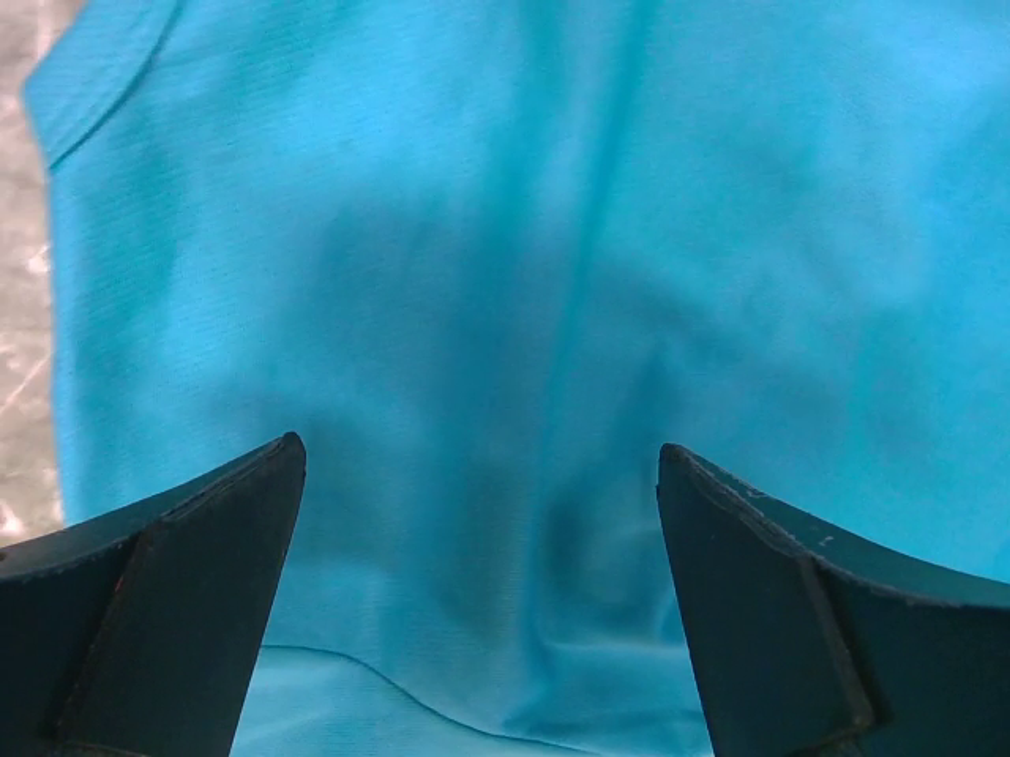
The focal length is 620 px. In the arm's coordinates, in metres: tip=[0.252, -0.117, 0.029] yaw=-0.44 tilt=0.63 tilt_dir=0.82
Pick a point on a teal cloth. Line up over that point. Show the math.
Teal cloth: pixel (496, 248)
Spot straight below the gripper: (465, 425)
Error right in the image ≈ 0.008 m
Error up in the image ≈ 0.047 m
Image right, in the arm's axes = (cos(yaw), sin(yaw)) = (cos(-0.44), sin(-0.44)) = (0.905, -0.426)
Image up, in the arm's axes = (-sin(yaw), cos(yaw)) = (0.426, 0.905)
Move = error right × image right + error up × image up = 0.008 × (0.905, -0.426) + 0.047 × (0.426, 0.905) = (0.027, 0.039) m
Target = tip + move = (0.252, -0.117) + (0.027, 0.039) = (0.279, -0.078) m
Distance to move = √(0.027² + 0.039²) = 0.047 m
Lined up to begin with (within 0.02 m)? 0.047 ≥ 0.02, so no
